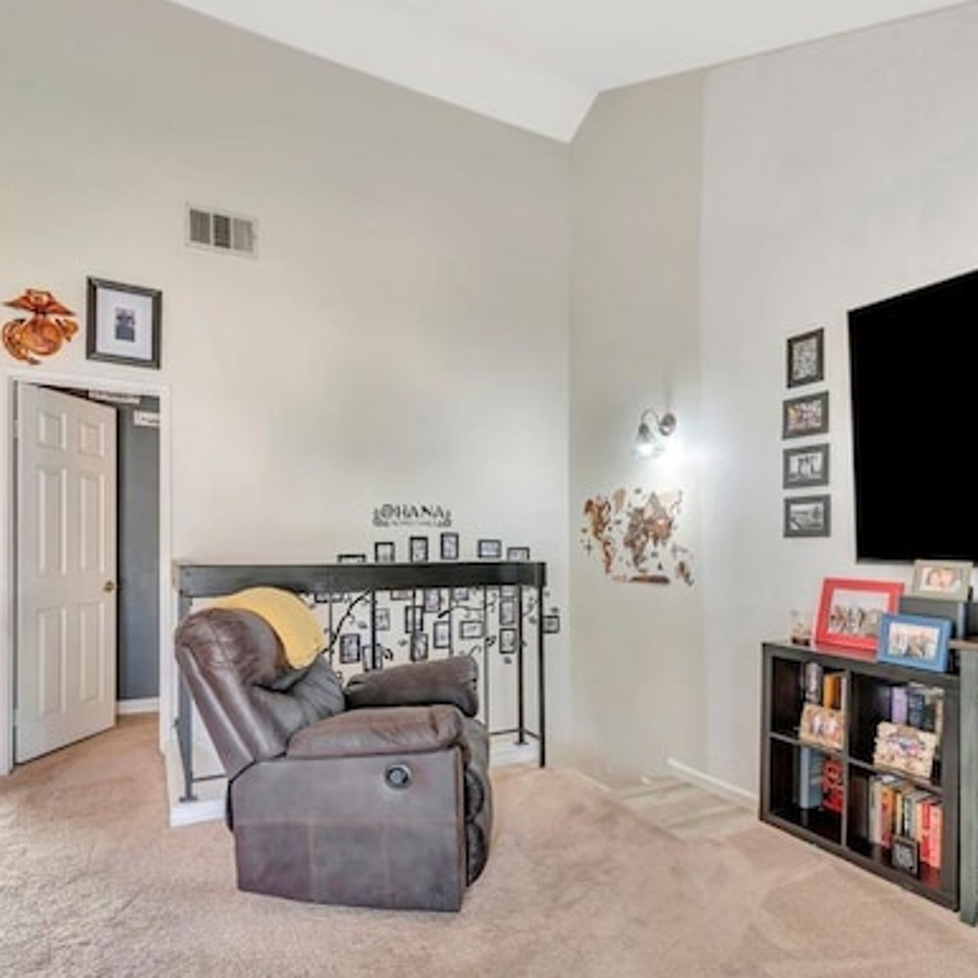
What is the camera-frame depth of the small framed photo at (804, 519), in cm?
321.9
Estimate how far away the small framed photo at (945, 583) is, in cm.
249.6
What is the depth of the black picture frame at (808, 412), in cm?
323.4
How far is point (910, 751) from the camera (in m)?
2.500
